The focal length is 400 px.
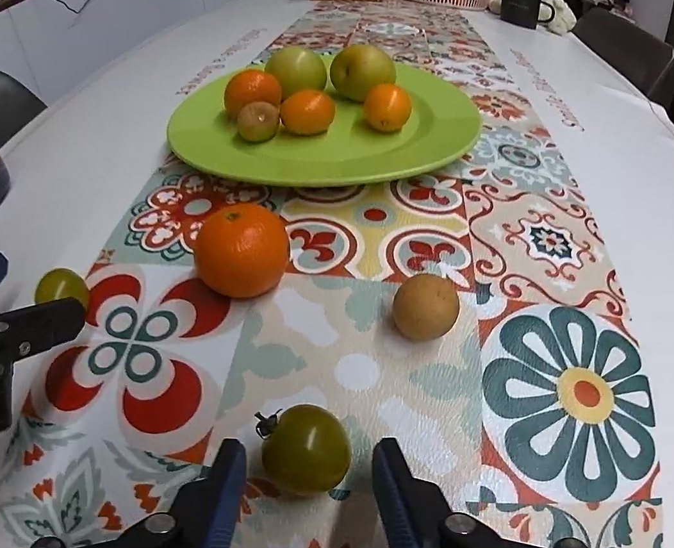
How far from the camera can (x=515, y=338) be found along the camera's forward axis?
0.154m

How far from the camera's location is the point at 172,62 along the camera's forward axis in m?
0.434

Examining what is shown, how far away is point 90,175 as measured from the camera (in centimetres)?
25.3

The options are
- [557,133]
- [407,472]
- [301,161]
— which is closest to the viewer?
[407,472]

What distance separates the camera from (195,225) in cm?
20.1

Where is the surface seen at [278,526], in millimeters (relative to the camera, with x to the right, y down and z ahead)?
(-18, 80, 107)

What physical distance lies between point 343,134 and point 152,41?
1.844ft

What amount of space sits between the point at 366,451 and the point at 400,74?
29.9 centimetres

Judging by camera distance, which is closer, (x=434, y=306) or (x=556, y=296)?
(x=434, y=306)

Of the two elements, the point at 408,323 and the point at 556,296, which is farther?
the point at 556,296

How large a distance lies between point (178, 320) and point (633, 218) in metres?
0.291

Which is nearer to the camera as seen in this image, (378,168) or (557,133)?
(378,168)

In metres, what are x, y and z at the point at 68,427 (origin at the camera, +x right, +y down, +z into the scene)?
(-0.111, 0.059, 0.127)

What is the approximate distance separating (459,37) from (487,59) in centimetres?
10.8

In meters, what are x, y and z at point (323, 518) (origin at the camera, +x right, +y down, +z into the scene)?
(-0.003, 0.077, 0.109)

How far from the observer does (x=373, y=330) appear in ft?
0.516

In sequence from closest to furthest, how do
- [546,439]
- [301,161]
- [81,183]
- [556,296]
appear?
[546,439], [556,296], [301,161], [81,183]

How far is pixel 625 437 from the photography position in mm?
123

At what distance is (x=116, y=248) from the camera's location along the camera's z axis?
0.639 feet

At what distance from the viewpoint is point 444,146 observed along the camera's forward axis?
21.9 cm

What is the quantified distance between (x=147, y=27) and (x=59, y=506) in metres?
1.621

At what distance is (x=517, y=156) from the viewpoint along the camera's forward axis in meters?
0.252

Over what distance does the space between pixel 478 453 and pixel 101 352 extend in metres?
0.161
